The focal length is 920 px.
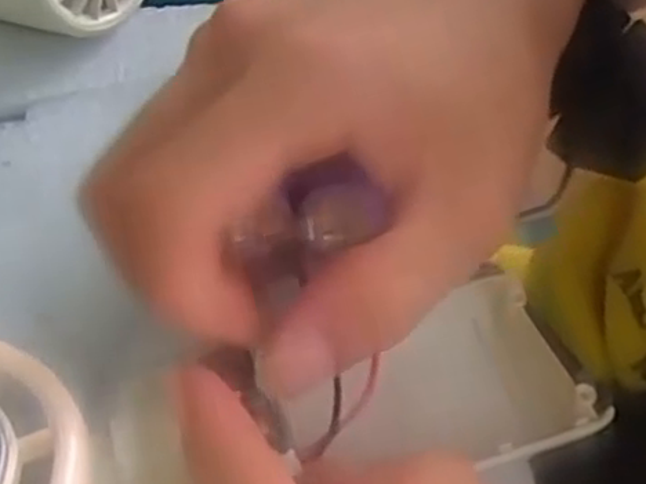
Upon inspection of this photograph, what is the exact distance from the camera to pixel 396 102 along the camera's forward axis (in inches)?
7.02

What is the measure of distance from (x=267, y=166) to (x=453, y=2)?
67 millimetres

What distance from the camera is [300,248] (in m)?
0.19

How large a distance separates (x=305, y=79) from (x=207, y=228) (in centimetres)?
3.3

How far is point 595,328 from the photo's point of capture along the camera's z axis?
1.095 ft

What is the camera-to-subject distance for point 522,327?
23.2 cm

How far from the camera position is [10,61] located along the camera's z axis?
28.7cm

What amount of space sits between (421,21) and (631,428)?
0.618 ft

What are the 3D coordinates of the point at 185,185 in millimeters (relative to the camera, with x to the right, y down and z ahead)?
(-25, -10, 166)

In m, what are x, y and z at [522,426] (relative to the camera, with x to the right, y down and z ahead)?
(0.047, 0.043, 0.231)

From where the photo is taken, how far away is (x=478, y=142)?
19.1cm

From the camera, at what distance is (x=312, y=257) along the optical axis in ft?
0.63

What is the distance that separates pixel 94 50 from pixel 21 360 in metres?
0.14

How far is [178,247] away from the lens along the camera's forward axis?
0.17m

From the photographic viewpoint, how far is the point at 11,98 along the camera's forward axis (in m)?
0.28

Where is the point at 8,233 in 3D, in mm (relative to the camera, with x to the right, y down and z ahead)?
(-87, -2, 254)
